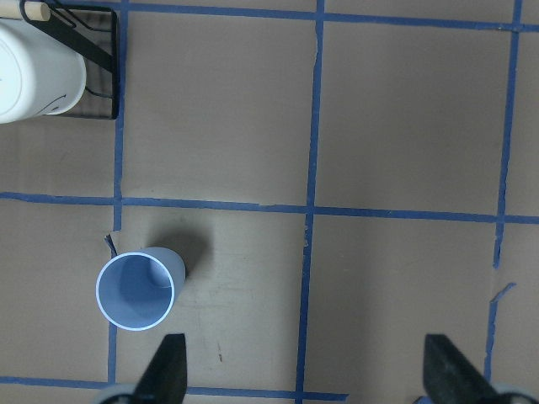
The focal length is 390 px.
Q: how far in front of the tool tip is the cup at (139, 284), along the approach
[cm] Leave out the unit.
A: 30.3
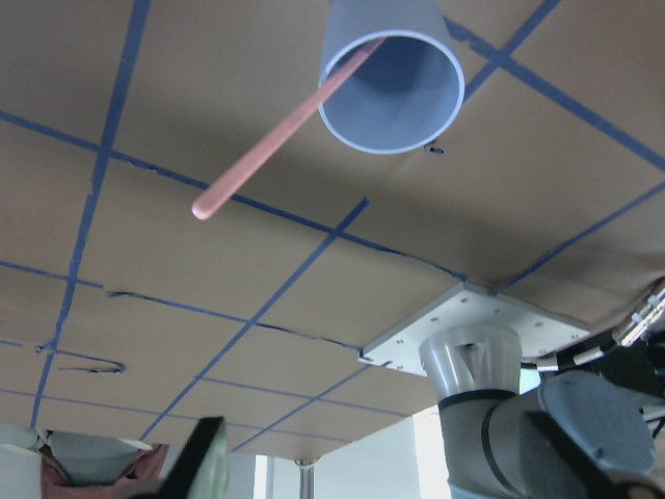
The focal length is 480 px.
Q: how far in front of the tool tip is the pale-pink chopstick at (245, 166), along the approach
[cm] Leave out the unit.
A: 4.2
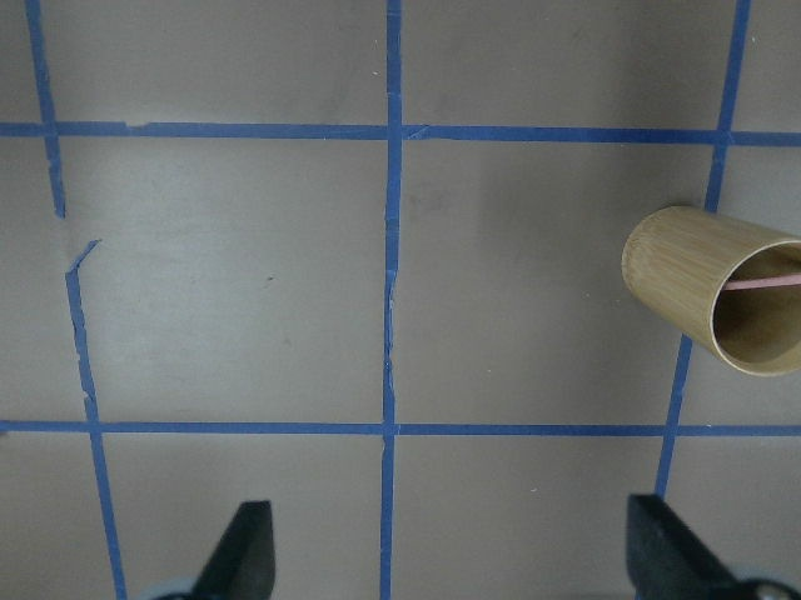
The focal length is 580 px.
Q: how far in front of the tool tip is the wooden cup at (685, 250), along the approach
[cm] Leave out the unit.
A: 20.7
